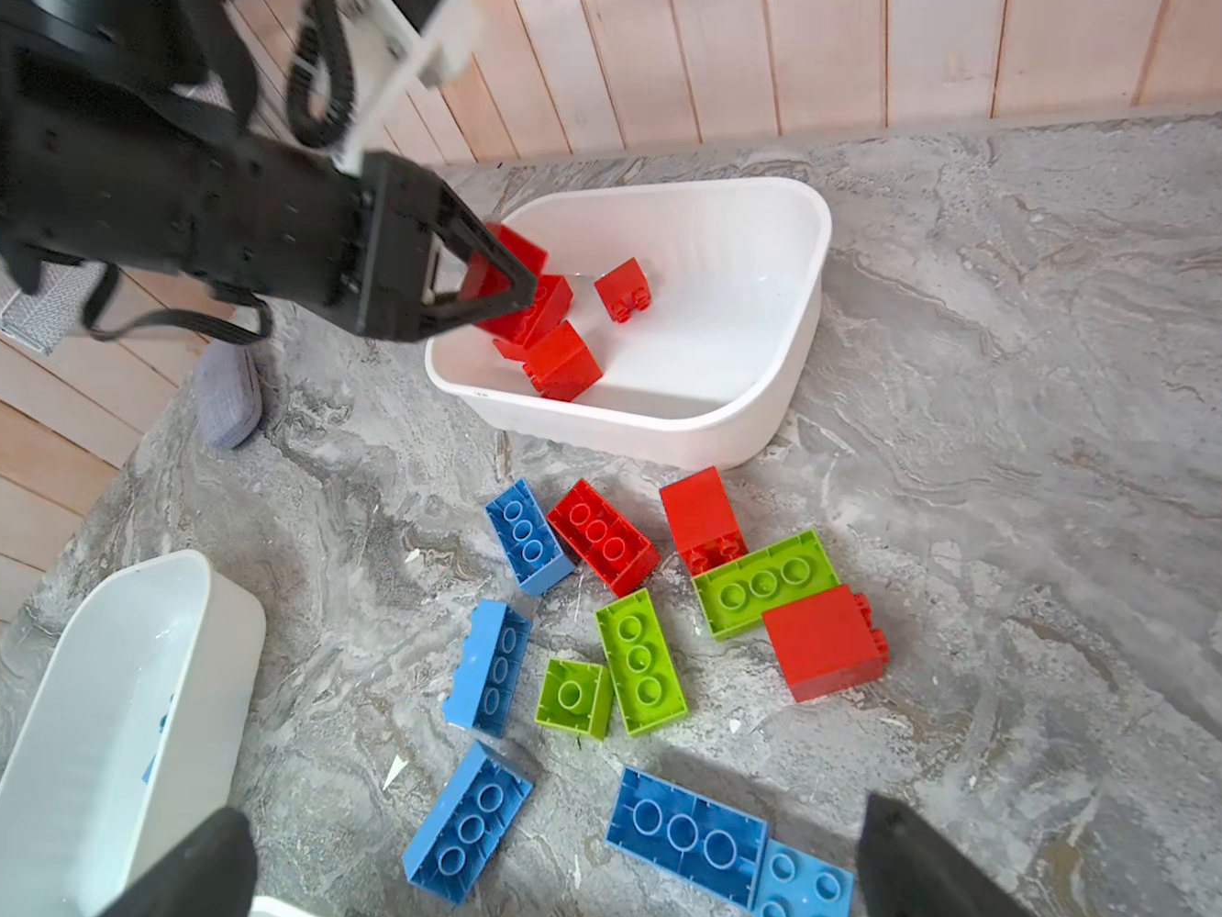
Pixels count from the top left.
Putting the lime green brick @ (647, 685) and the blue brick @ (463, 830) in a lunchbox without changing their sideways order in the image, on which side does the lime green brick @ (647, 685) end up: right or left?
Right.
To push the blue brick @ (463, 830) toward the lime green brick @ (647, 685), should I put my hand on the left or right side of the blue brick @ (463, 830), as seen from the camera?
Left.
